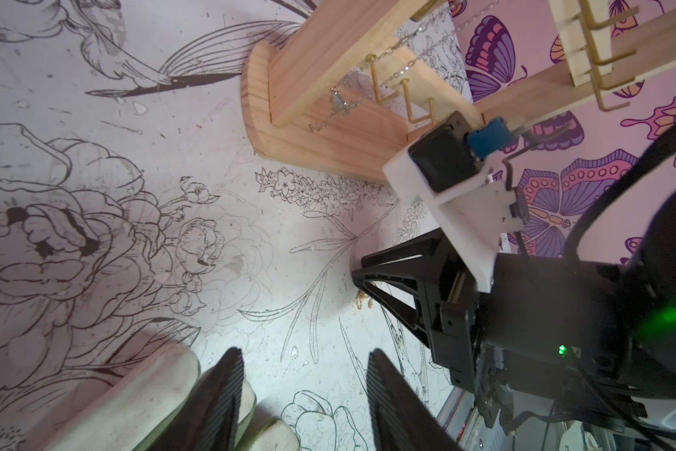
**Question:** In the end effector's frame, what displacement reaches the jewelry display stand at (309, 65)?
**Answer:** right by 0.001 m; up by 0.096 m; forward by 0.129 m

